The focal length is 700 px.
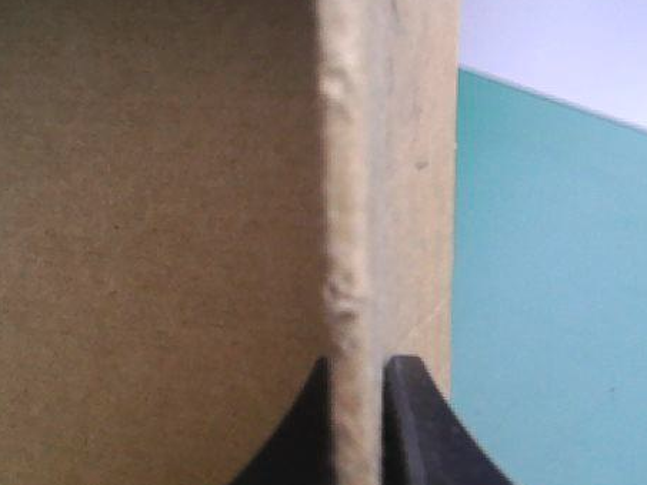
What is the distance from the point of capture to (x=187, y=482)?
198 mm

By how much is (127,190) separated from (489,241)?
375 millimetres

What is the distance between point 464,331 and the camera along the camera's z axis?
489 millimetres

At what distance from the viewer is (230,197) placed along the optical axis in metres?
0.18

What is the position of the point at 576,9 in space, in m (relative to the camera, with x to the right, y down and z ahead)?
(0.220, -0.203, 0.601)

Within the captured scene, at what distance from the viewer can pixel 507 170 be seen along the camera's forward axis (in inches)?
21.36

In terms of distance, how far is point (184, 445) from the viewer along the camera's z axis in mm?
194

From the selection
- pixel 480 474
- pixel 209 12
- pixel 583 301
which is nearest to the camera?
pixel 480 474

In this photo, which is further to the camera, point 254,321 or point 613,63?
point 613,63

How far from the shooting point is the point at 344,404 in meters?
0.10

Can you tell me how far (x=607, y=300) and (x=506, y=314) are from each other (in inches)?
2.80

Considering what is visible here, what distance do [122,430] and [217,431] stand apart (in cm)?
2.7

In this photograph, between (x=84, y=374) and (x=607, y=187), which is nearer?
(x=84, y=374)

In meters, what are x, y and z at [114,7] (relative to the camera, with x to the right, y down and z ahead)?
(-0.051, -0.058, 0.177)

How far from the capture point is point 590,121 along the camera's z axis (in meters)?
0.55

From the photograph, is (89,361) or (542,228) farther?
(542,228)

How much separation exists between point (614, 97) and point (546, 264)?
16.3 centimetres

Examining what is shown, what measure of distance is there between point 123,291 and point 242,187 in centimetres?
4.4

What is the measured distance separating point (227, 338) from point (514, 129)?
430 millimetres

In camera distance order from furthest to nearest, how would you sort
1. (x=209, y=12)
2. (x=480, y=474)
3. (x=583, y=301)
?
(x=583, y=301), (x=209, y=12), (x=480, y=474)

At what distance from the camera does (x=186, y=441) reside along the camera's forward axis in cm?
19.4

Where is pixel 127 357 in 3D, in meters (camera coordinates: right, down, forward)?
(-0.052, 0.031, 0.193)

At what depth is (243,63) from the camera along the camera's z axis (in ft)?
0.56
